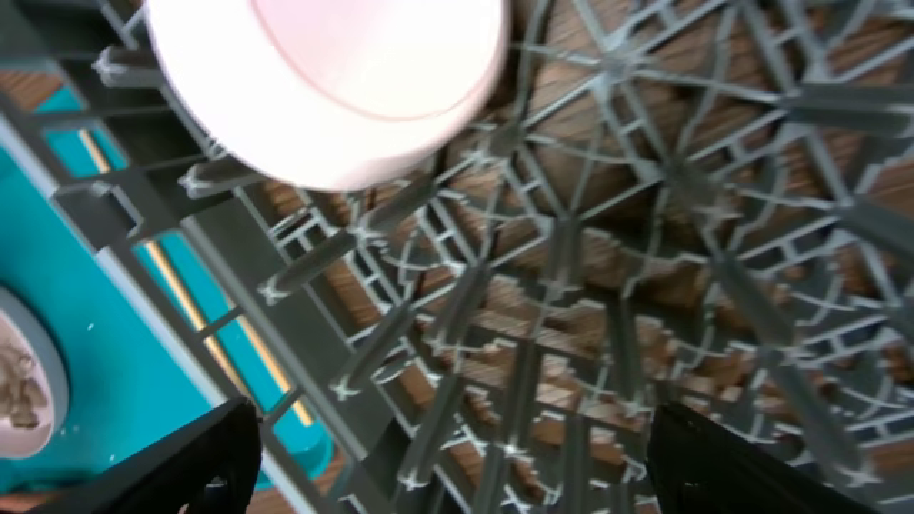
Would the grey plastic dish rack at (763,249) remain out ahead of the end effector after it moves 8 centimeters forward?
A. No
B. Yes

B. Yes

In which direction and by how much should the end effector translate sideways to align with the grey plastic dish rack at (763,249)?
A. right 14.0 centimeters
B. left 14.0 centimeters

A. right 14.0 centimeters

